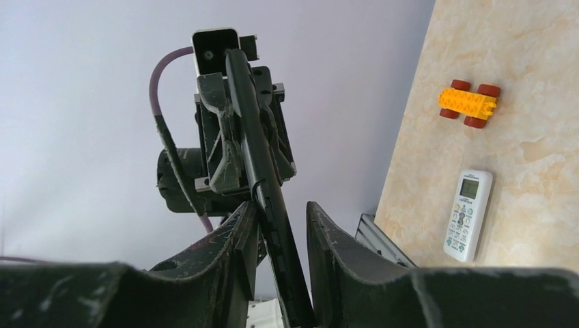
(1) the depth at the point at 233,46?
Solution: Its depth is about 0.271m.
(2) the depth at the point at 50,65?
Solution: Its depth is about 0.594m.
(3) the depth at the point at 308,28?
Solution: Its depth is about 0.646m.
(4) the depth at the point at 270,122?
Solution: Its depth is about 0.159m.
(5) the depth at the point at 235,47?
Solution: Its depth is about 0.272m.
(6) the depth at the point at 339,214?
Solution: Its depth is about 0.767m.
